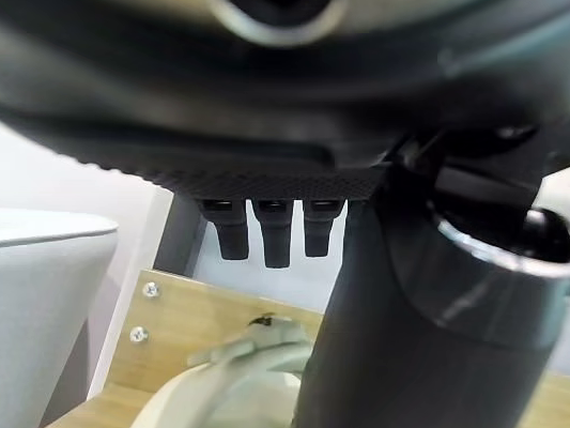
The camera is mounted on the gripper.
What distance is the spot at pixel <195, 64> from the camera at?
5.0 cm.
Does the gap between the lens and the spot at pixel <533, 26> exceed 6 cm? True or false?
False.
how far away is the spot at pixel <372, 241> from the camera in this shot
6.1 cm.
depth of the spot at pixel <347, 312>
6.6 cm.
